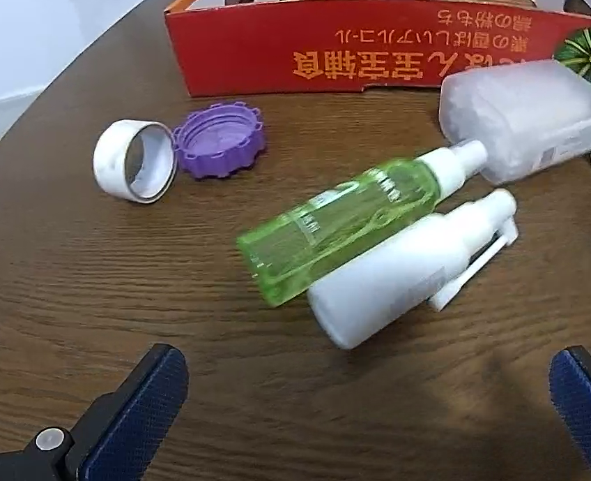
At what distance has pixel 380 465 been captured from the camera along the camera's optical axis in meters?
0.130

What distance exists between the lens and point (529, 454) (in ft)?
0.392

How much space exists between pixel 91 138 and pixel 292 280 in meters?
0.225

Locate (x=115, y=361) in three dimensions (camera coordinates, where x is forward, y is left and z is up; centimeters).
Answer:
(17.2, 8.0, -5.2)

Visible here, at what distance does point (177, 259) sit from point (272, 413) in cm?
9.1

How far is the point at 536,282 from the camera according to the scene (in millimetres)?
163

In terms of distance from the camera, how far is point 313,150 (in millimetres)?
241

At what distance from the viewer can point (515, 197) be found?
195 millimetres

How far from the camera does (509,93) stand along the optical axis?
0.187 m

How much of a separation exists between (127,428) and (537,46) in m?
0.275

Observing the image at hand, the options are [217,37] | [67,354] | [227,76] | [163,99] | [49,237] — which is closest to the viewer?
[67,354]

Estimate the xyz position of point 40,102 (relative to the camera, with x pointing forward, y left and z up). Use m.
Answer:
(0.369, 0.269, 0.134)

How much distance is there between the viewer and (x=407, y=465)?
0.128 meters

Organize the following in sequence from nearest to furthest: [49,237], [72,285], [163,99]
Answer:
1. [72,285]
2. [49,237]
3. [163,99]

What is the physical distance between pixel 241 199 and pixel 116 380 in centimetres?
11.1

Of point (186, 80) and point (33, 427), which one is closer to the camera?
point (33, 427)

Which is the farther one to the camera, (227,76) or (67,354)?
(227,76)

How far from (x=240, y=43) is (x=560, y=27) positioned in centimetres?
20.3

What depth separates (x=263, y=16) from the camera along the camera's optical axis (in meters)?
0.240

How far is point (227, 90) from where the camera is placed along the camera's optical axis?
0.958 ft

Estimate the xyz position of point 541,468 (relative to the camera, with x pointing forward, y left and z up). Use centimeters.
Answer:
(11.5, -8.0, -8.1)

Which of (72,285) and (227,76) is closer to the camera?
(72,285)

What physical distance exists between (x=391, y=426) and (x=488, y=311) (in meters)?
0.061
